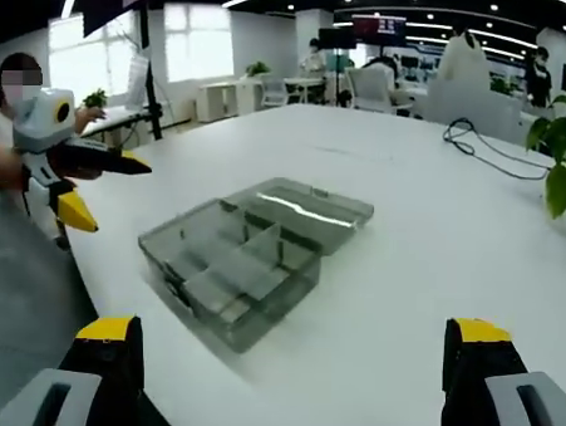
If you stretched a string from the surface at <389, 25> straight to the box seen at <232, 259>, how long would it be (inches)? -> 115.6 in
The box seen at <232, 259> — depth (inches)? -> 8.9 in
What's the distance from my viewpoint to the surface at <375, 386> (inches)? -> 6.3 in
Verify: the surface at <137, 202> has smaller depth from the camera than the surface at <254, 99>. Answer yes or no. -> Yes
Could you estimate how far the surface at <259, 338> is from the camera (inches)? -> 8.1 in
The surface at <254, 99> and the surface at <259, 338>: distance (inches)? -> 153.3 in
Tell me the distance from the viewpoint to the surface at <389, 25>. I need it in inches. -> 82.2 in
